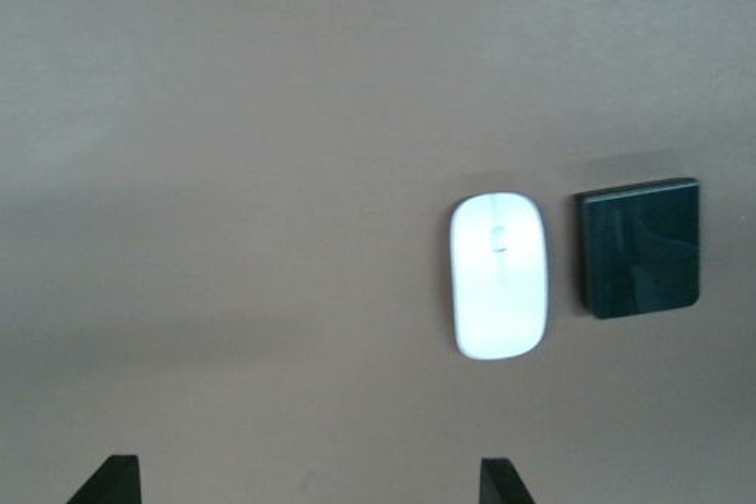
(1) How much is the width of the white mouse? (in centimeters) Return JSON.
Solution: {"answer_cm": 5.8}
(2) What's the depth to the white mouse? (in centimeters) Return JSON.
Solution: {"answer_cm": 35.8}
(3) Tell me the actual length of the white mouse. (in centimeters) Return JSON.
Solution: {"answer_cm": 10.8}
